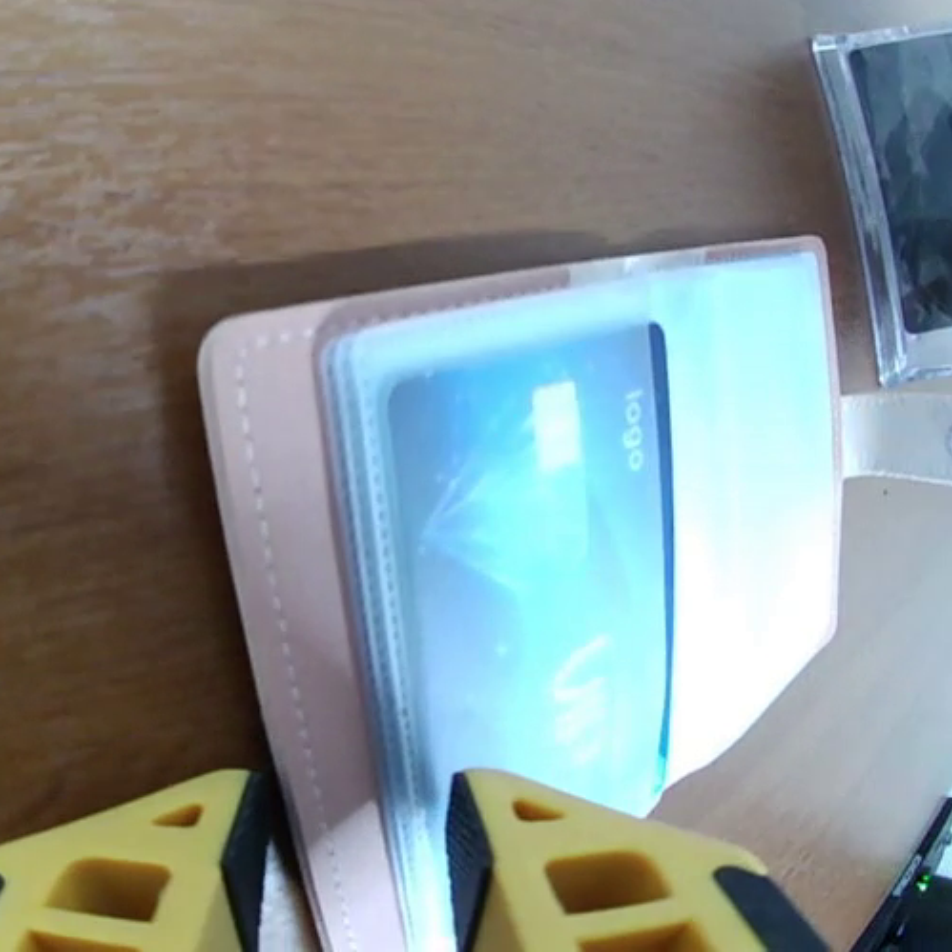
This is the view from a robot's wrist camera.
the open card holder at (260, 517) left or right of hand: left
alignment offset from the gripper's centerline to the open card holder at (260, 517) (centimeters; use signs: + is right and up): (-1.4, 3.3)
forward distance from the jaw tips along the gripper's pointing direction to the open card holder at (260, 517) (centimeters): 1.2
